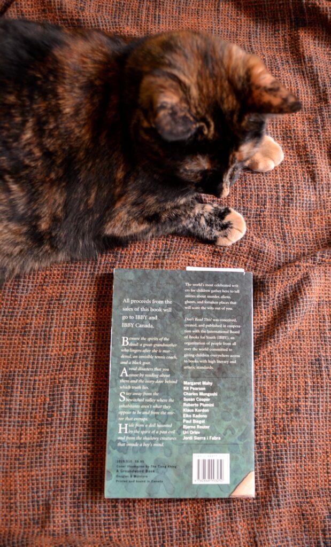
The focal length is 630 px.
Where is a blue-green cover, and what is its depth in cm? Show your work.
Location: (181, 385)
Endpoints: (177, 497), (184, 271)
Apparent size = sqrt((184 - 177)^2 + (497 - 271)^2) = 226 px
Real size: about 19.4 cm
Depth = focal length * real size / apparent size = 630 * 19.4 / 226 = 54.1 cm
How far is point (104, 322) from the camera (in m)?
0.547
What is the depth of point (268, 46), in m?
0.600
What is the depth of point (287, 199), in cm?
57.7
